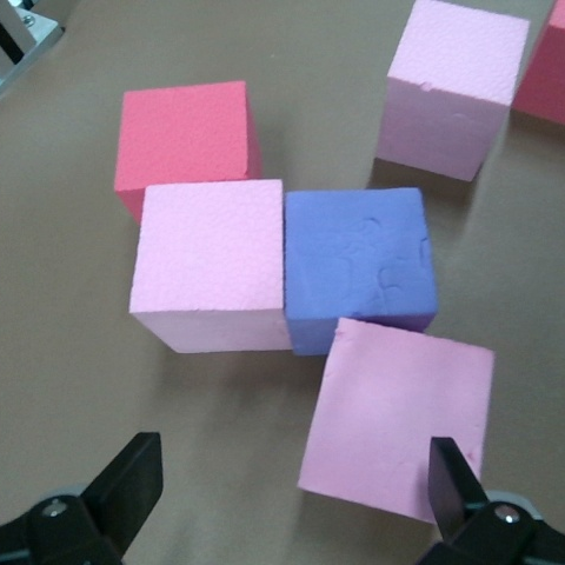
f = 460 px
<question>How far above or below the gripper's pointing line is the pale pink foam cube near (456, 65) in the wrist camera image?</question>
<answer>up: 16.5 cm</answer>
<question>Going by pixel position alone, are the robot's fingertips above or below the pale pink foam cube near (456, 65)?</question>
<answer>below</answer>
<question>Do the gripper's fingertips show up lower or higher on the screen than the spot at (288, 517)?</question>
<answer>higher</answer>
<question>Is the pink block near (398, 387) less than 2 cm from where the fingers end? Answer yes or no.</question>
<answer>no</answer>
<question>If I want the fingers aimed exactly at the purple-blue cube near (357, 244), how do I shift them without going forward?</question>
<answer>right: 2.4 cm and up: 7.8 cm</answer>
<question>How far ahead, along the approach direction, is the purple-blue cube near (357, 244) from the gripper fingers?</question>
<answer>3.4 cm</answer>
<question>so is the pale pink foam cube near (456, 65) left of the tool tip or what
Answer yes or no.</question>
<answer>no</answer>
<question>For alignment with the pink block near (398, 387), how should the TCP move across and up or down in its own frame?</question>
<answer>right: 3.7 cm and up: 2.5 cm</answer>
